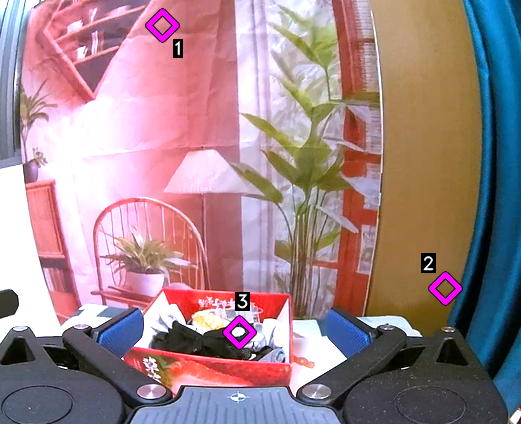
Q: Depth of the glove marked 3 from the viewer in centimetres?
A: Approximately 49.4 centimetres
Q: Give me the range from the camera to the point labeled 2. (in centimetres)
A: Approximately 64.2 centimetres
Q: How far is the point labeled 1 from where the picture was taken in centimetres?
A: Approximately 66.4 centimetres
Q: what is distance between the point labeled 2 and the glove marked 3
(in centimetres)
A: Approximately 58.7 centimetres
